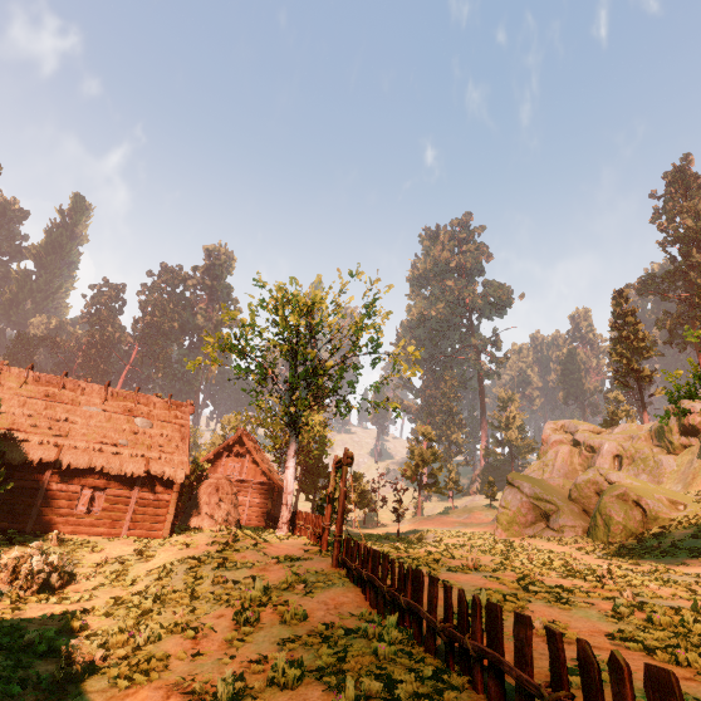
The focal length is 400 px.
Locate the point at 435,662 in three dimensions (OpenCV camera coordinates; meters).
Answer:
(1.41, 5.25, 6.78)

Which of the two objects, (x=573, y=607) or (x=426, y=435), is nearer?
(x=573, y=607)

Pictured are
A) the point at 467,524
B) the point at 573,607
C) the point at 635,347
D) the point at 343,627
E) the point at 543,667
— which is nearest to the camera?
the point at 543,667

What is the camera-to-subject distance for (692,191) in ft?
197

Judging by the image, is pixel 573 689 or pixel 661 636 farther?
pixel 661 636

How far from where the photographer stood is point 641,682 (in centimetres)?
627

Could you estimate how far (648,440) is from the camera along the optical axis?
37.4 m

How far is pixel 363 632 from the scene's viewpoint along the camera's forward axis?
8092mm

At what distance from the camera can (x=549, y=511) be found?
30.6 meters

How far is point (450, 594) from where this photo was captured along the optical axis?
6.89m

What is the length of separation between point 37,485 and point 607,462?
1723 inches

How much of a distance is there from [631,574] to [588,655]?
1470cm

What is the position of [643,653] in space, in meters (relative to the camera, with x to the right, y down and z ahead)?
(5.43, 5.64, 7.56)

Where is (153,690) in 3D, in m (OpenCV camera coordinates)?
(-3.51, 6.06, 7.10)

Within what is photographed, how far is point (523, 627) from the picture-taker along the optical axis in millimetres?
5283

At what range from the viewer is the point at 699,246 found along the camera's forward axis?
5869 centimetres

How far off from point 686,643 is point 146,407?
2568cm

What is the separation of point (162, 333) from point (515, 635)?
83.9 metres

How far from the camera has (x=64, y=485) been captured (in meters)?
19.4

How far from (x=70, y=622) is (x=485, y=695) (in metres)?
10.7

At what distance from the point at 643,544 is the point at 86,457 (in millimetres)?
30271

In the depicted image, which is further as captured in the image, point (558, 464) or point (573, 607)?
point (558, 464)

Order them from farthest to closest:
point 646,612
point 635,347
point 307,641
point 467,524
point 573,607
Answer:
point 635,347
point 467,524
point 573,607
point 646,612
point 307,641
